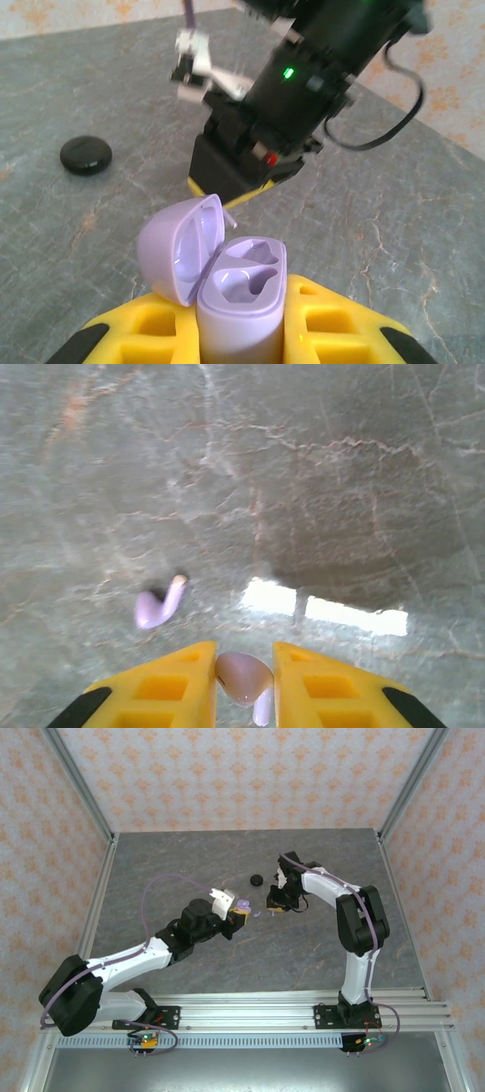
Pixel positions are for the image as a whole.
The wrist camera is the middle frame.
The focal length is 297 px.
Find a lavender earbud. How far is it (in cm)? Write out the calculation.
Pixel: (244, 675)
Opposite edges: (232, 700), (267, 666)
Size in the image = √((267 - 232)² + (700 - 666)²) = 49 px
Actual size ≈ 1.4 cm
Distance = focal length × actual size / size in the image = 297 × 1.4 / 49 = 8.5 cm
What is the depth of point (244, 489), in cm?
10.2
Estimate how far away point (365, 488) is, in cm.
8.7
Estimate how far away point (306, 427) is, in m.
0.087
